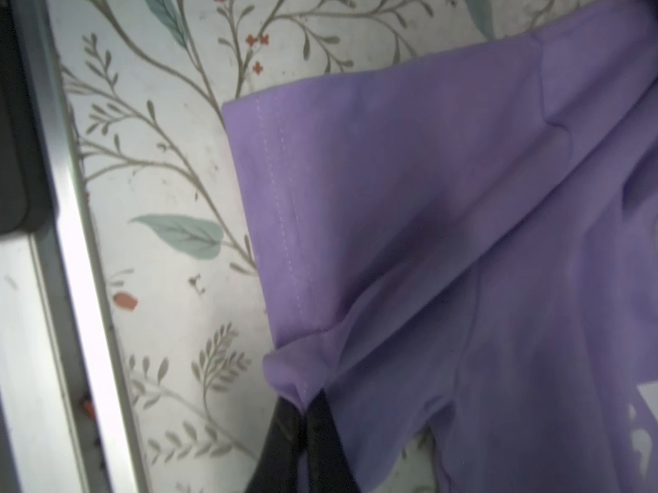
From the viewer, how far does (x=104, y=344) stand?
98 millimetres

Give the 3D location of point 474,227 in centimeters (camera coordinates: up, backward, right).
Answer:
(0.8, -12.3, 6.1)

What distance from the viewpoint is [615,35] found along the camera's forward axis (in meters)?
0.141

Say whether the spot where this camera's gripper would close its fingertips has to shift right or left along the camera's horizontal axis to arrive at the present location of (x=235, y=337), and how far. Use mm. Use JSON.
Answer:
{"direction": "left", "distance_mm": 28}

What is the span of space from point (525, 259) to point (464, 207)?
3.4 centimetres

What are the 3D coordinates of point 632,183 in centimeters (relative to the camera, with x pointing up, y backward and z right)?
(2.7, -13.8, 13.7)

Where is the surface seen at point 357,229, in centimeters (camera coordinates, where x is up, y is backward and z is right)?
(0.7, -11.7, 1.1)

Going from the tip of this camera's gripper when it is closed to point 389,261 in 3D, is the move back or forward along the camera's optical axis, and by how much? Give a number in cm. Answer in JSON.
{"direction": "forward", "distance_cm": 2.6}

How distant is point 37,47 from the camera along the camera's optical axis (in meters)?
0.089

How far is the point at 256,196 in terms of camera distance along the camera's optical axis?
10.8 cm

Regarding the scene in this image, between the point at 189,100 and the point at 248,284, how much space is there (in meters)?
0.071

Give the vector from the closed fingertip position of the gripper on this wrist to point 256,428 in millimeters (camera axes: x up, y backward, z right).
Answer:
(-20, -16, -20)

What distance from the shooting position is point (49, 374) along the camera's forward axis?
94 mm

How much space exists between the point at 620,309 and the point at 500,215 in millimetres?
70

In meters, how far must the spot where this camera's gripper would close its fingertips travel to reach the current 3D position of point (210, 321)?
0.044

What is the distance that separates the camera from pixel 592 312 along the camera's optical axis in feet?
0.446

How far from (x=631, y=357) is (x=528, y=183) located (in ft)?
0.295

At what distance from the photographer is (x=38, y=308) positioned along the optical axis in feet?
0.304

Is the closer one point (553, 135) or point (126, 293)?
point (126, 293)

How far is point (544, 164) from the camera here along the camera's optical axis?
12.8 centimetres

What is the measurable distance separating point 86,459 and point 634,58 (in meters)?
0.285

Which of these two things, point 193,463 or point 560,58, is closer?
point 193,463

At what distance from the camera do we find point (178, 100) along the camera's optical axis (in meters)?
0.101

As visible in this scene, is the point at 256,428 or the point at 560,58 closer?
the point at 256,428

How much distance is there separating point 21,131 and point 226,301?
8.9 cm
